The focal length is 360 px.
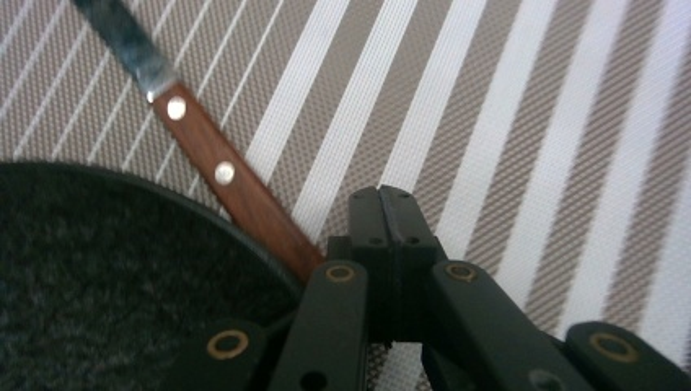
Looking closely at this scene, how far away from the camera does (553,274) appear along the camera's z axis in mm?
111

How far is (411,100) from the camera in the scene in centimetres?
12.1

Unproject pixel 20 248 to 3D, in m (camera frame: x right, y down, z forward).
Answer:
(-0.092, 0.015, 0.100)

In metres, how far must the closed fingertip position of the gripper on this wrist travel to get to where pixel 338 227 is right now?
0.012

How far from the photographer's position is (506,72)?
12.1 centimetres

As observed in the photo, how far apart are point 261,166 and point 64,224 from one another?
5.8cm

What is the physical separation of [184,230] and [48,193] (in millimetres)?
41

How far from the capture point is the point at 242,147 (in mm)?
120

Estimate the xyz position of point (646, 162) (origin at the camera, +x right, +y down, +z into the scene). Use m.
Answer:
(0.099, -0.011, 0.115)

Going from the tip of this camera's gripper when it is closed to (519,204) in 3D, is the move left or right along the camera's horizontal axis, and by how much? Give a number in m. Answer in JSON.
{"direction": "right", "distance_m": 0.048}

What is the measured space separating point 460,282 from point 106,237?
9.4 cm

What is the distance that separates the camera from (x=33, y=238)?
100 millimetres

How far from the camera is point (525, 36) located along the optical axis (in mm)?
122

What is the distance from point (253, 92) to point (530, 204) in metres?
0.100

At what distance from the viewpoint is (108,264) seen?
0.326 ft

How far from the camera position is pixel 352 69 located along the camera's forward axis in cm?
12.3

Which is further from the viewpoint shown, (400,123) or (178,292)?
(400,123)

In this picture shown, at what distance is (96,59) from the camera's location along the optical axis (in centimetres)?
12.7

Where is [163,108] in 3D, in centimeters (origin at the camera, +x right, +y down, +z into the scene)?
(-5.8, -2.8, 11.3)

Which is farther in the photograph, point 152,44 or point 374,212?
point 152,44

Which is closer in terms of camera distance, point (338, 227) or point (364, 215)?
point (364, 215)

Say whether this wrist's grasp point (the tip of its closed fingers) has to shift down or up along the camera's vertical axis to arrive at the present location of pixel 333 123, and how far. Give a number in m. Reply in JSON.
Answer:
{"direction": "up", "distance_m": 0.031}

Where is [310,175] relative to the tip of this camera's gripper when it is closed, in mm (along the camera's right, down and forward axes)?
(-20, -13, 6)

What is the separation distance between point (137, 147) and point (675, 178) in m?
0.179

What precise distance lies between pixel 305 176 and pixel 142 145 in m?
0.058
